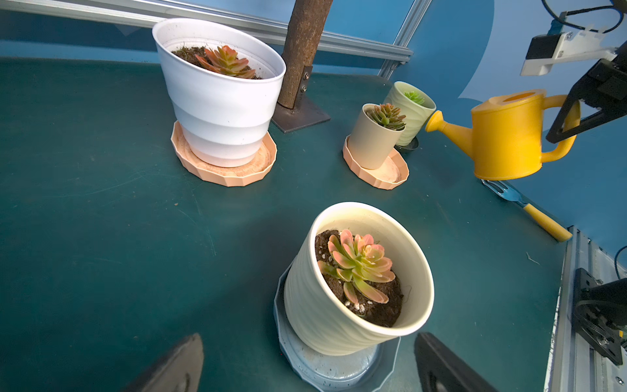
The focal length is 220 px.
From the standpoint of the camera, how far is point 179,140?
27.5cm

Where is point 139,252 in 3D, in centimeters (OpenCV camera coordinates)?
(-15.8, 4.1, 20.3)

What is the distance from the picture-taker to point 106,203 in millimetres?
218

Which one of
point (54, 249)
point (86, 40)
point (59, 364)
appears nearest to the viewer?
point (59, 364)

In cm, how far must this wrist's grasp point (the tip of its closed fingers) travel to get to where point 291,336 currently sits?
12.0

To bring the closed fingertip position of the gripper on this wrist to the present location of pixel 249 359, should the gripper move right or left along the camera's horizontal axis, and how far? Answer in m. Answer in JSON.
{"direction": "left", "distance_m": 0.050}

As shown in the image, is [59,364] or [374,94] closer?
[59,364]

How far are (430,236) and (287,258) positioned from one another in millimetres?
243

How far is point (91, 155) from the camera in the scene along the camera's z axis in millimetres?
242

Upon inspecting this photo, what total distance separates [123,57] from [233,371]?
0.458 meters

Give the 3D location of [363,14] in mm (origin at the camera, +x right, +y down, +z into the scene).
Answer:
(137, -451, 555)

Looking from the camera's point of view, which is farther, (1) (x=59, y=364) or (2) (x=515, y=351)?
(2) (x=515, y=351)

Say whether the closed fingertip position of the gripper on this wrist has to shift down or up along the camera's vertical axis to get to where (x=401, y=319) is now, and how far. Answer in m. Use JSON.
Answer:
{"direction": "down", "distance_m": 0.031}

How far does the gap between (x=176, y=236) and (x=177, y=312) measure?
0.070 m

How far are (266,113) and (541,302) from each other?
1.625ft

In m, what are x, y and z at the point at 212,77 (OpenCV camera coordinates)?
(-0.086, -0.105, 0.194)

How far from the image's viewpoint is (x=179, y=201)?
243 millimetres

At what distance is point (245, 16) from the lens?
41.2 cm

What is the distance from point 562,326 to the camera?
1.096ft

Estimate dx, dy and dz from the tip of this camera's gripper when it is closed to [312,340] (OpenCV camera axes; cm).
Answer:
(0.2, 5.4, 8.5)

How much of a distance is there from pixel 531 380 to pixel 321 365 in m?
0.276

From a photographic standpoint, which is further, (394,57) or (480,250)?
(394,57)

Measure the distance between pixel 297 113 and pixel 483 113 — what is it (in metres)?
0.321

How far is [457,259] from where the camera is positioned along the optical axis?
342mm

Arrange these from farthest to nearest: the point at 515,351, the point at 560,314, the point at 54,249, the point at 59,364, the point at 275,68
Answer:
the point at 560,314 > the point at 515,351 > the point at 275,68 > the point at 54,249 > the point at 59,364

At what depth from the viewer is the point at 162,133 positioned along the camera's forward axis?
29.0 cm

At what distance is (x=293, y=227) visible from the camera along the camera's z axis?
0.895ft
